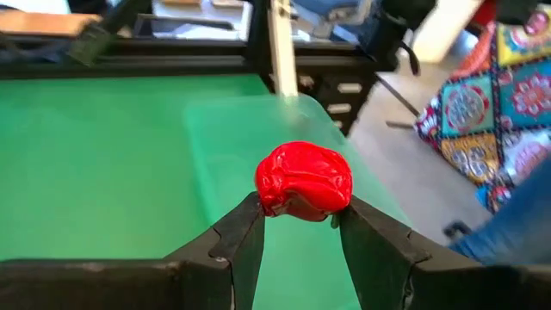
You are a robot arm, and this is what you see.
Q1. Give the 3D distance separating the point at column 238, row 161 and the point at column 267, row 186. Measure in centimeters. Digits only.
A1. 19.1

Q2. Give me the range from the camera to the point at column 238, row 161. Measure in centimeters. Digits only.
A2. 28.5

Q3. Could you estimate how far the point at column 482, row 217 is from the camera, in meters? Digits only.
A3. 1.243

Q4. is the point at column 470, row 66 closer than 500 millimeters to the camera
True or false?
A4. false

